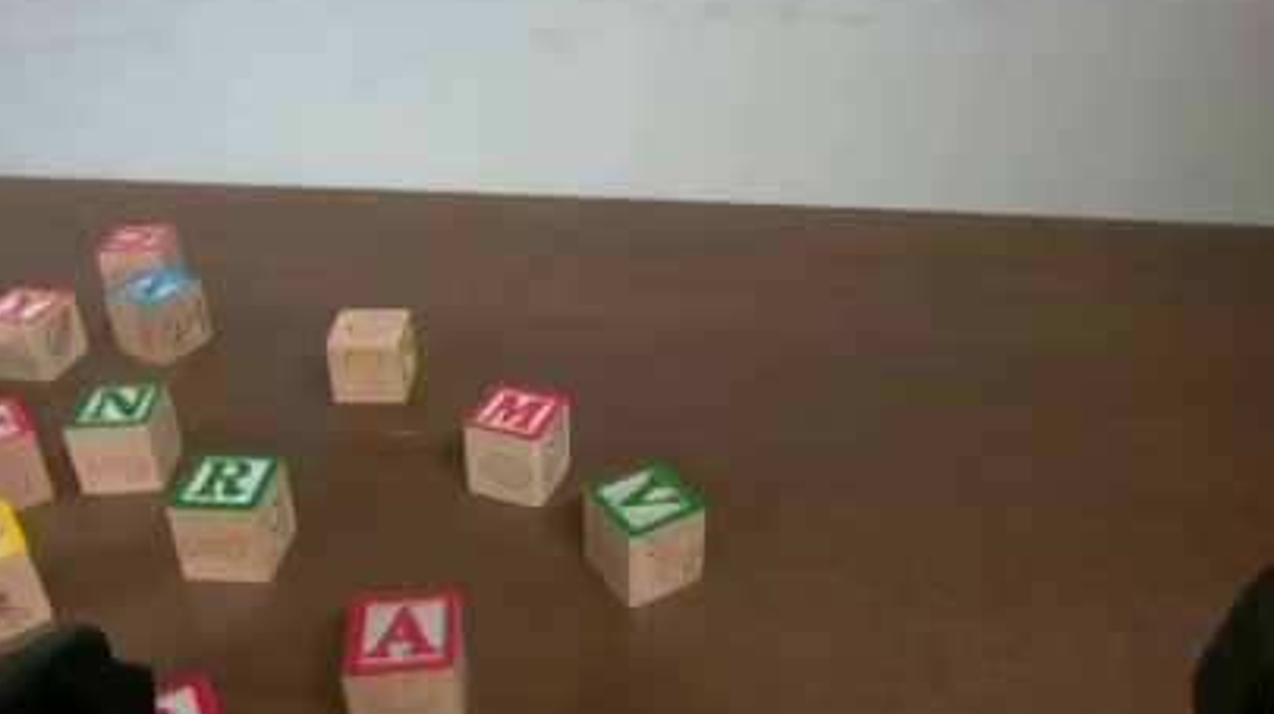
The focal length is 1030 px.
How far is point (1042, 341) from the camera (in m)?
0.484
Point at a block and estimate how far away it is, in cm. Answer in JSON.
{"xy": [401, 652], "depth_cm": 27.7}
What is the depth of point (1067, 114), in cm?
57.8
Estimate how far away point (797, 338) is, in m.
0.485
